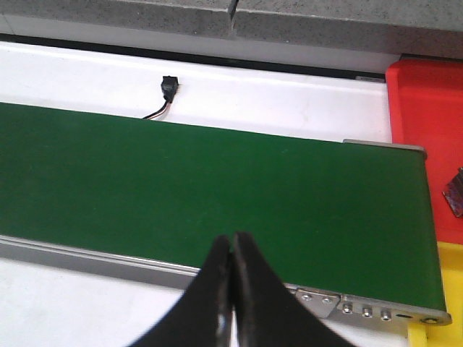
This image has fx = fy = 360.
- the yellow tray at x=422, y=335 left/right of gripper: right
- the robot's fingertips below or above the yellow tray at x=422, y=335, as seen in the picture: above
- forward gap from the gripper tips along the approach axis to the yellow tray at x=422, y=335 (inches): 5.0
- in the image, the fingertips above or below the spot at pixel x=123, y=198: below
